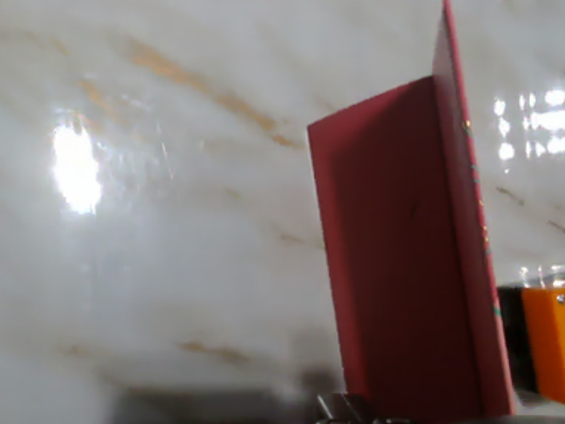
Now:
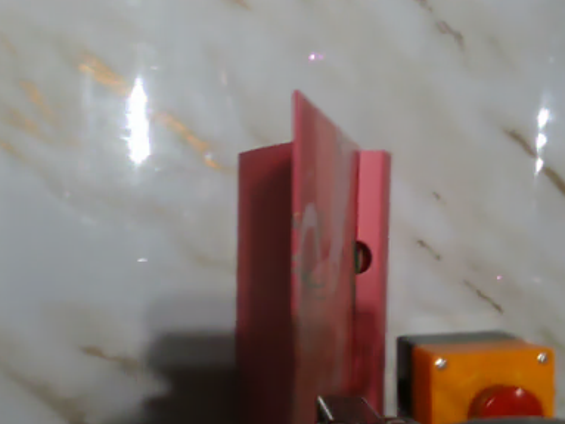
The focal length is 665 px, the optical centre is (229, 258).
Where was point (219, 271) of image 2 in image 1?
[306, 248]
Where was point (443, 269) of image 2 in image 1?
[527, 215]
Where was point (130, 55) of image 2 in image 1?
[185, 40]
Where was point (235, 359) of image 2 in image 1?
[336, 338]
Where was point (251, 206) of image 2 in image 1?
[332, 174]
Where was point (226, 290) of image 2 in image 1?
[316, 267]
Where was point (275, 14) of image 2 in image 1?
out of view
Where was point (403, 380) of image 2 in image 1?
[509, 333]
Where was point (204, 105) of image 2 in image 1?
[266, 81]
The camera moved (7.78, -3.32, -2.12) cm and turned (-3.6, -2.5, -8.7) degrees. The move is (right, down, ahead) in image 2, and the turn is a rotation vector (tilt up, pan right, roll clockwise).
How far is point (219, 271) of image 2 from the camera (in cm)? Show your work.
In image 1: (306, 248)
Lens distortion: small
With the camera's turn undone = (306, 248) rotated by (3.6, 2.5, 8.7) degrees = (340, 220)
Shift in x = 340 - 219 = 121 px
Pixels from centre = 340 - 229 = 111 px
Depth = (focal length * move right - pixels from centre * move ahead) / shift = (665 * 7.78 - 111 * (-2.12)) / 121 = (5173.7 - (-235.32)) / 121 = 5409.02 / 121 = 44.7 cm
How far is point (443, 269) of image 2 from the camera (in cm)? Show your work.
In image 1: (527, 215)
Lens distortion: small
With the camera's turn undone = (527, 215) rotated by (3.6, 2.5, 8.7) degrees = (570, 221)
Shift in x = 570 - 443 = 127 px
Pixels from centre = 570 - 229 = 341 px
Depth = (focal length * move right - pixels from centre * move ahead) / shift = (665 * 7.78 - 341 * (-2.12)) / 127 = (5173.7 - (-722.92)) / 127 = 5896.62 / 127 = 46.4 cm
